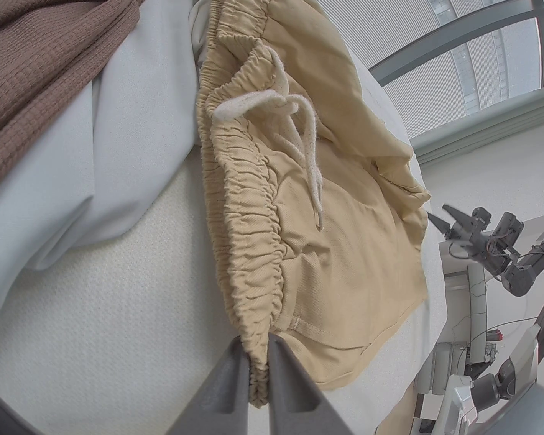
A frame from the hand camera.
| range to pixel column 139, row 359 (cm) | 6 |
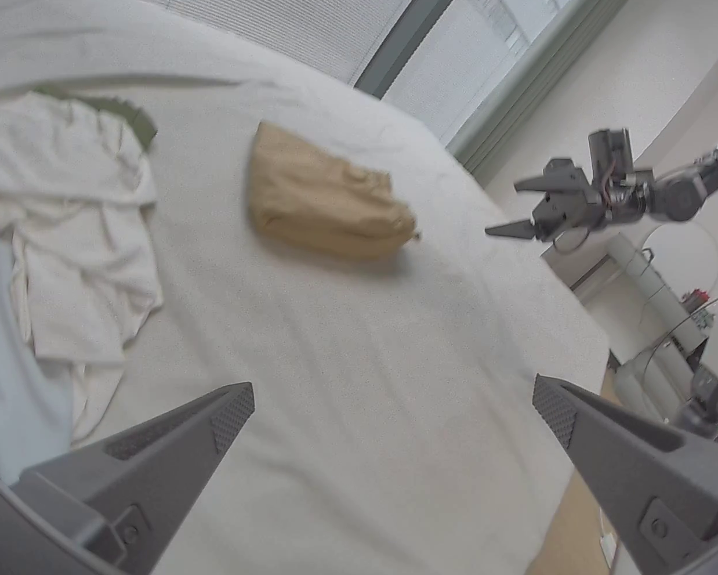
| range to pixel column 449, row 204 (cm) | 78 |
